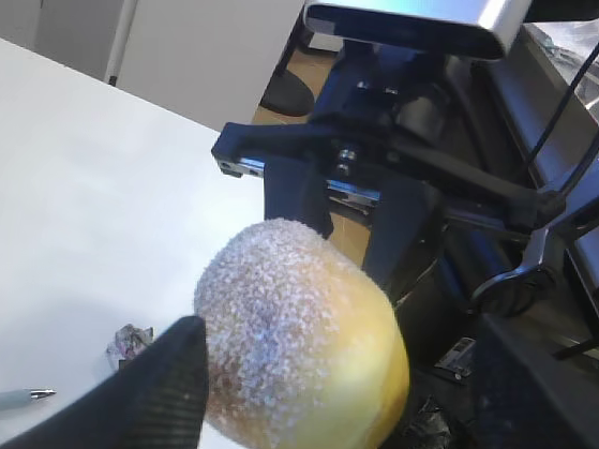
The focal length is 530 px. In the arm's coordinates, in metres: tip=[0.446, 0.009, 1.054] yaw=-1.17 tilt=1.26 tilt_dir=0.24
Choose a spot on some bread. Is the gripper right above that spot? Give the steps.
Bread: pixel (311, 378)
Spot straight below the gripper: below the picture
Gap right in the picture: about -0.012 m
Gap up in the picture: about -0.016 m (measured in the arm's xy plane; from this camera angle, the point appears above the landing spot)
Picture right, in the arm's axes = (cos(yaw), sin(yaw)) = (cos(-1.17), sin(-1.17)) = (0.390, -0.921)
Picture up, in the arm's axes = (-sin(yaw), cos(yaw)) = (0.921, 0.390)
Move = gap right * picture right + gap up * picture up = -0.012 * (0.390, -0.921) + (-0.016) * (0.921, 0.390) = (-0.019, 0.005) m
Goal = tip + move = (0.446, 0.009) + (-0.019, 0.005) = (0.427, 0.014) m
Length of the move = sqrt((-0.019)^2 + 0.005^2) = 0.01965 m
Lined up (within 0.02 m)? 0.01965 < 0.02, so yes
